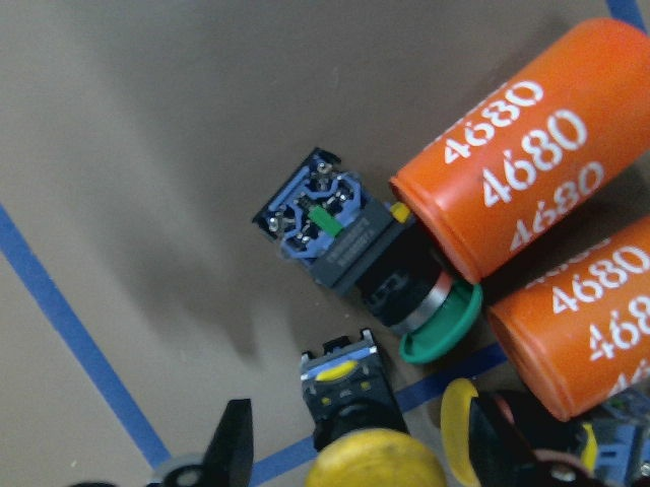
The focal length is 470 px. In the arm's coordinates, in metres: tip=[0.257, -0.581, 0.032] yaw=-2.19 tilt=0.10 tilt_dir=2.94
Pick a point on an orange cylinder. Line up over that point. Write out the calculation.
Orange cylinder: at (565, 126)
Where the gripper would land: (354, 370)
Gap right in the picture: about 0.055 m
Gap up in the picture: about 0.095 m
Picture right, in the arm's axes = (cos(yaw), sin(yaw)) = (cos(-2.19), sin(-2.19)) = (-0.580, -0.814)
Picture up, in the arm's axes = (-sin(yaw), cos(yaw)) = (0.814, -0.580)
Move = gap right * picture right + gap up * picture up = 0.055 * (-0.580, -0.814) + 0.095 * (0.814, -0.580) = (0.045, -0.100) m
New position = tip + move = (0.257, -0.581) + (0.045, -0.100) = (0.302, -0.681) m
Distance to move = sqrt(0.045^2 + (-0.100)^2) = 0.110 m
Already lined up (within 0.02 m)? 0.110 >= 0.02, so no
